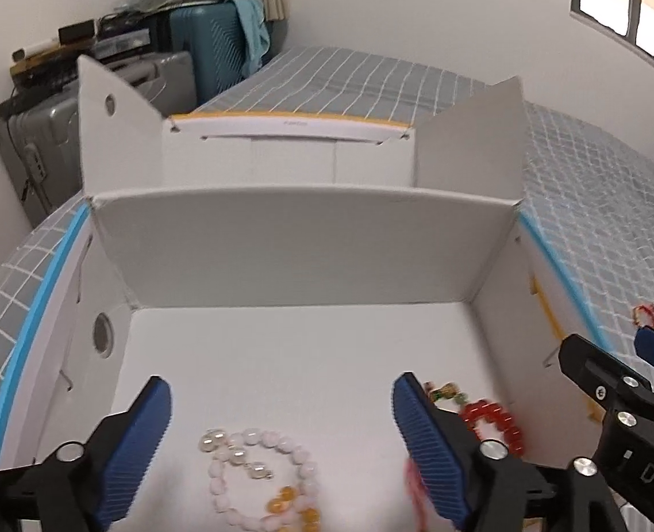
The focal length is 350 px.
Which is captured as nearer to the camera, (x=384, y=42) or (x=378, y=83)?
(x=378, y=83)

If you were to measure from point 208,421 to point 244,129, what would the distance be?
1.154 feet

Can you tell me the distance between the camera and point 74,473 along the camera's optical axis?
51 millimetres

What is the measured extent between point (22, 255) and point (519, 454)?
55.7 cm

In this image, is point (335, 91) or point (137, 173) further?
point (335, 91)

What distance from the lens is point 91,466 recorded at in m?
0.055

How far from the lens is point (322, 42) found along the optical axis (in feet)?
3.543

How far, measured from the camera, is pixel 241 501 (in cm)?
18.5

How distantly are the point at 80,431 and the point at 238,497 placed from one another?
0.365 ft

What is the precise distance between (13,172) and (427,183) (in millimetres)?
797

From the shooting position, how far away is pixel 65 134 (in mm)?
450

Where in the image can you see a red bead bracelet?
(496, 419)

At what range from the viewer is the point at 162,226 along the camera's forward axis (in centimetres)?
22.8

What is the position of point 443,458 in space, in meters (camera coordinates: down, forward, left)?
(0.045, 0.072, -0.029)

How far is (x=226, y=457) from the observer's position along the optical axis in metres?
0.205

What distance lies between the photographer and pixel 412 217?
257mm

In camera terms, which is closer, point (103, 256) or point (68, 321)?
point (68, 321)

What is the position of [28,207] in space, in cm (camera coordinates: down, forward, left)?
(-14.6, 56.7, 64.8)

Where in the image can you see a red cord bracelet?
(644, 314)

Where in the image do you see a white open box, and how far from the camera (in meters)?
(301,261), 0.271 meters
